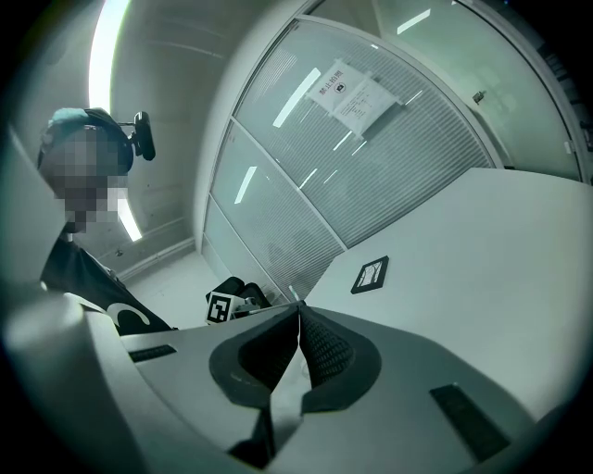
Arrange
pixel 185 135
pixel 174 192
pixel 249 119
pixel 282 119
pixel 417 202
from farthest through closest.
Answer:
pixel 174 192, pixel 185 135, pixel 249 119, pixel 282 119, pixel 417 202

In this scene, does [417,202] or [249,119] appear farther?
[249,119]

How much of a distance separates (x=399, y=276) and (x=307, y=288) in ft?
3.864

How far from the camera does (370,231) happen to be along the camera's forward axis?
85.7cm

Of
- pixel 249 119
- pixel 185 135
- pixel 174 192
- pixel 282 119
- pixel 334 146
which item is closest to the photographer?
pixel 334 146

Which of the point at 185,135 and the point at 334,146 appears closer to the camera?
the point at 334,146

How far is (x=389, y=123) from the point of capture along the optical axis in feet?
1.805

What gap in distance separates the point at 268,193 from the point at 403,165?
1.016m

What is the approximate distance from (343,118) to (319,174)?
38.3cm

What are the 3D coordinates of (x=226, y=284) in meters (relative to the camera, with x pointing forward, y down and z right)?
(1.119, 0.424, -0.634)

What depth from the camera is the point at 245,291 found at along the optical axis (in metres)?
1.158

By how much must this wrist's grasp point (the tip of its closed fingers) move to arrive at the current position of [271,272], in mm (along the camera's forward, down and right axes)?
(1523, 379, -311)

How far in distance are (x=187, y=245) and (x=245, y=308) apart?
12.071ft

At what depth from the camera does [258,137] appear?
1.010m

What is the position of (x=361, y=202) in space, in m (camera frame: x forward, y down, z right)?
(0.819, -0.214, 0.395)

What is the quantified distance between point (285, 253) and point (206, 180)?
1.515 m

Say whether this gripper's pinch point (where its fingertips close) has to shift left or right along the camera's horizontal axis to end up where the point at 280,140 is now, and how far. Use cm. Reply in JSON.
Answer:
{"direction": "left", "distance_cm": 13.0}

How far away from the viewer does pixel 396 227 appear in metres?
0.634

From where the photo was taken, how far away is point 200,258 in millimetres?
3079

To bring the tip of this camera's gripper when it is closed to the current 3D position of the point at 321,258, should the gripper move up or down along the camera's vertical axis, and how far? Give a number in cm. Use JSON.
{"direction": "down", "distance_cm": 13.3}

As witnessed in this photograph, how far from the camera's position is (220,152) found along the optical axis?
4.293ft

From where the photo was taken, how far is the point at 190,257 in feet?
9.758

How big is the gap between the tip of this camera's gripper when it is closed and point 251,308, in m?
0.198

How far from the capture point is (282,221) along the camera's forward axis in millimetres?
1226

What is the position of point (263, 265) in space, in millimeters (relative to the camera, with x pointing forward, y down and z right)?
(1664, 351, -427)

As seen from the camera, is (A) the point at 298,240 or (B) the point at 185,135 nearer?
(A) the point at 298,240

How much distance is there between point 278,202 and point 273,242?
42.6 centimetres
